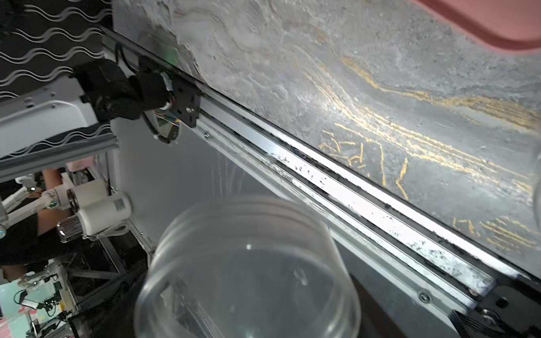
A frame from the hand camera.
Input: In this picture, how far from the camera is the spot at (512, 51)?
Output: 0.187 meters
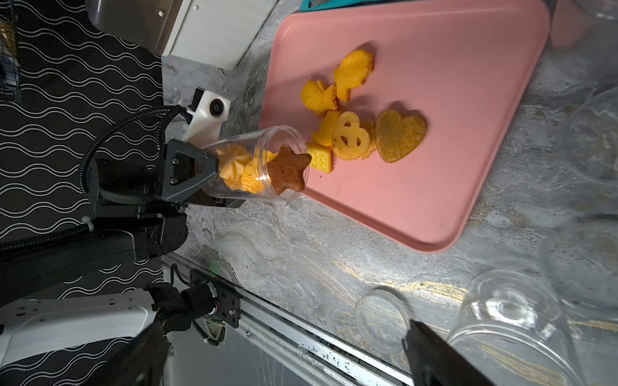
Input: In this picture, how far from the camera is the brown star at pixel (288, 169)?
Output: 0.226 meters
